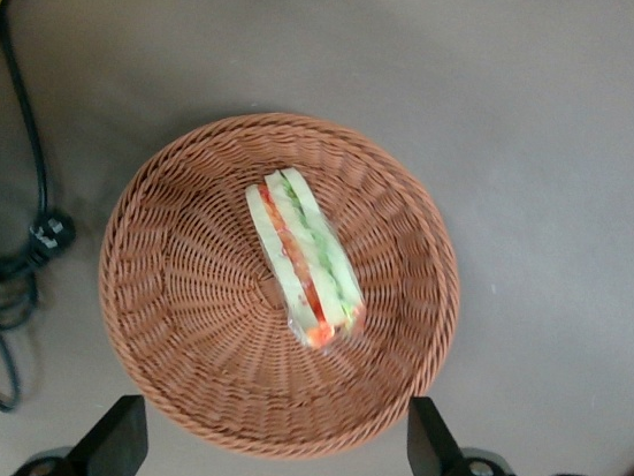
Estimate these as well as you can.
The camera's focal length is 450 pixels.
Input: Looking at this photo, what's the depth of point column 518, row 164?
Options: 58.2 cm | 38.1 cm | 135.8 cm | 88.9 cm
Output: 38.1 cm
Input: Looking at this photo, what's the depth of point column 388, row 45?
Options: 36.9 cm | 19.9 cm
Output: 36.9 cm
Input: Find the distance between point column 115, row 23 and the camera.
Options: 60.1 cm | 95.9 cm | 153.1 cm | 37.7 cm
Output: 37.7 cm
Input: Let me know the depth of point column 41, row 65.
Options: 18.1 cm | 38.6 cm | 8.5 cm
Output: 38.6 cm
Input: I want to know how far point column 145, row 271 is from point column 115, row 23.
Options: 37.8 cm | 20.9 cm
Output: 20.9 cm
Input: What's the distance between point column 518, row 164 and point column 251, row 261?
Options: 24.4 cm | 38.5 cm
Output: 24.4 cm
